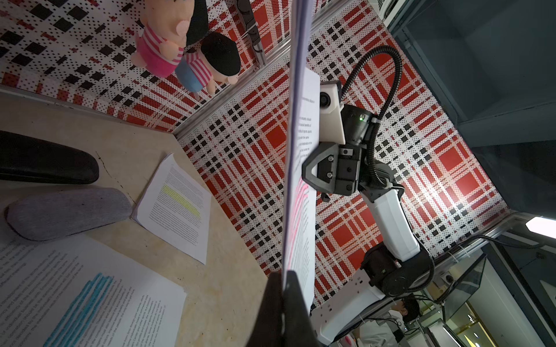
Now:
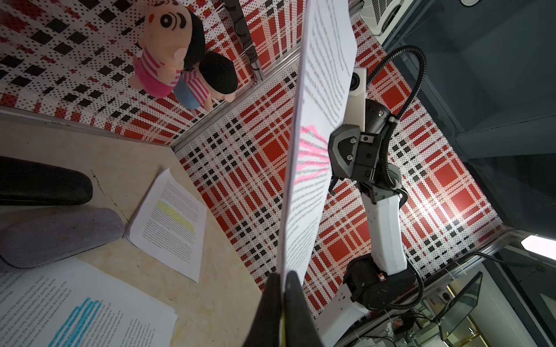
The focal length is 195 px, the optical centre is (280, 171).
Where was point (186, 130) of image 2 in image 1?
[189, 117]
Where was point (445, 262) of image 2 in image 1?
[448, 246]
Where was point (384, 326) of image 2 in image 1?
[387, 309]
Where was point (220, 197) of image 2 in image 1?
[224, 184]
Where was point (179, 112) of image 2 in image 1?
[181, 97]
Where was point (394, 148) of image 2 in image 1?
[399, 133]
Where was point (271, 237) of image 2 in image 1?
[275, 223]
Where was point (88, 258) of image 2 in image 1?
[98, 235]
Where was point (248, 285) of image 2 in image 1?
[254, 270]
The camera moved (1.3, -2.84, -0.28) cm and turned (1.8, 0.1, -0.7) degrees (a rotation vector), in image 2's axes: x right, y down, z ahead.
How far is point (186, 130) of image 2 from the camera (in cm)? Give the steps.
Match in image 1: (189, 117)
Lens distortion: small
Without the rotation = (189, 117) rotated by (-1.8, -0.1, 0.7) degrees = (190, 122)
Shift in y = 122 - 130 = -8 px, too small to triangulate
Estimated depth: about 82.7 cm
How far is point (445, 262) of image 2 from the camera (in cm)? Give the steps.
Match in image 1: (448, 246)
Lens distortion: small
Without the rotation = (448, 246) rotated by (-1.8, -0.1, 0.7) degrees = (449, 255)
Shift in y = 255 - 262 = -7 px, too small to triangulate
Estimated depth: about 78.6 cm
